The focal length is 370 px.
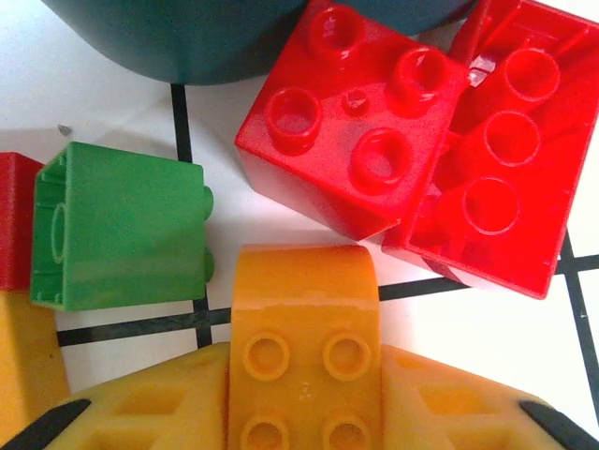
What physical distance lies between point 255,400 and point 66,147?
6.2cm

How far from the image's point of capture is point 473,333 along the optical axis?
0.10 m

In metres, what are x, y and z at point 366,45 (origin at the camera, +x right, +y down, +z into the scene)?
(0.012, -0.033, 0.066)

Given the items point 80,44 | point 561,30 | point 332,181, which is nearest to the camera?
point 332,181

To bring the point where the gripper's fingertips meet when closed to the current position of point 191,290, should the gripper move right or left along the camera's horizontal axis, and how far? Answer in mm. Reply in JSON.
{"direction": "left", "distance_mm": 25}

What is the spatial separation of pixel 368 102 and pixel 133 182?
49mm

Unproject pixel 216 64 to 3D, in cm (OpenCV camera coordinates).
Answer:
(-2.0, -3.9, 8.9)

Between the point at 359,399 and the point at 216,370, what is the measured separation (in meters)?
0.03

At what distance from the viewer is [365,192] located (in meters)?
0.06

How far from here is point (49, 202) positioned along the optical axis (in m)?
0.09

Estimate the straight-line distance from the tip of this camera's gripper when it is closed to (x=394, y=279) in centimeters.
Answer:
3.2

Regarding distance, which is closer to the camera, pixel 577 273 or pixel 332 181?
pixel 332 181

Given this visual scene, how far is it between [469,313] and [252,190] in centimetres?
6.6

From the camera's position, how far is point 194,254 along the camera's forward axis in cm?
8.4

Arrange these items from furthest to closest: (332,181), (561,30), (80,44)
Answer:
(80,44)
(561,30)
(332,181)

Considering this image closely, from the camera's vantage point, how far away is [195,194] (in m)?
0.09

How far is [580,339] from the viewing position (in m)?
0.10

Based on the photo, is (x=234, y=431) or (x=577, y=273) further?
(x=577, y=273)

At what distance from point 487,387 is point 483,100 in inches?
2.39

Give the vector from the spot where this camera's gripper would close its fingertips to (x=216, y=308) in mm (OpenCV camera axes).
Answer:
(-23, -13, 3)

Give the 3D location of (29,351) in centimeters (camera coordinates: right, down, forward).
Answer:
(-6.1, 2.8, 8.3)

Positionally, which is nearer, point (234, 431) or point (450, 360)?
point (234, 431)

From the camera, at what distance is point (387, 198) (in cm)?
6.3

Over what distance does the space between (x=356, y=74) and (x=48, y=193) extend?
2.98 inches

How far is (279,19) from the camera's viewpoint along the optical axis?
7.3 centimetres

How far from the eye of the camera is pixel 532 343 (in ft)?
0.32
